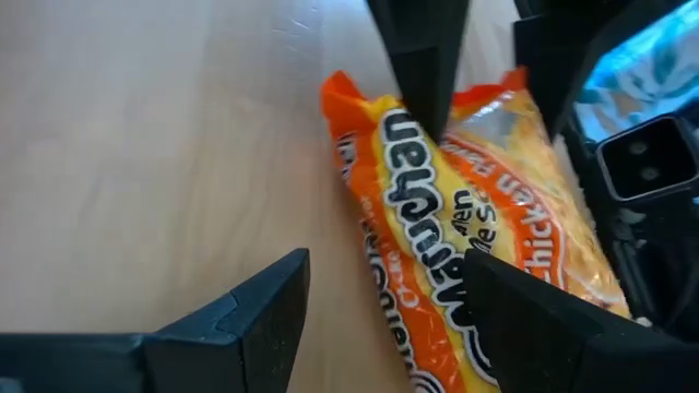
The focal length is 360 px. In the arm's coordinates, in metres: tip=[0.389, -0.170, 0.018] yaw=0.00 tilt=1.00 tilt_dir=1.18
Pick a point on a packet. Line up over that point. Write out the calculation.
Packet: at (459, 240)
Where the gripper would land: (351, 281)
Error right in the picture ≈ 0.023 m
Error up in the picture ≈ 0.009 m
Picture right, in the arm's axes = (cos(yaw), sin(yaw)) = (cos(0.00), sin(0.00)) = (1.000, 0.000)
Picture up, in the arm's axes = (-sin(yaw), cos(yaw)) = (0.000, 1.000)
Move = error right × picture right + error up × picture up = 0.023 × (1.000, 0.000) + 0.009 × (0.000, 1.000) = (0.023, 0.009) m
Goal = tip + move = (0.389, -0.170) + (0.023, 0.009) = (0.412, -0.161) m
Distance to move = √(0.023² + 0.009²) = 0.025 m
Lined up to begin with (within 0.02 m)? 0.025 ≥ 0.02, so no
